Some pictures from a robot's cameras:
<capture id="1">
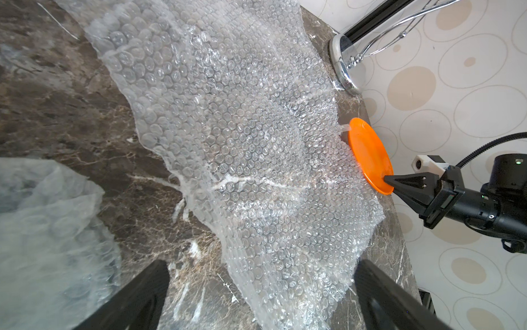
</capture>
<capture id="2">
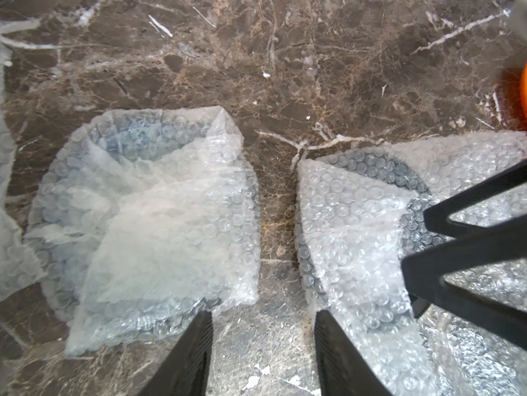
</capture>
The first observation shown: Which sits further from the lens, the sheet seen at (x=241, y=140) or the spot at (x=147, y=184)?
The sheet seen at (x=241, y=140)
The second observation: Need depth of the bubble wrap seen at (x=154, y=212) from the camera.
14.0 cm
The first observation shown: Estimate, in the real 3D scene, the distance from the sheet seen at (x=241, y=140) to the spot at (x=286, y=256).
14.0 cm
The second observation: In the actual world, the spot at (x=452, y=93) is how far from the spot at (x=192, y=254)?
34.5 cm
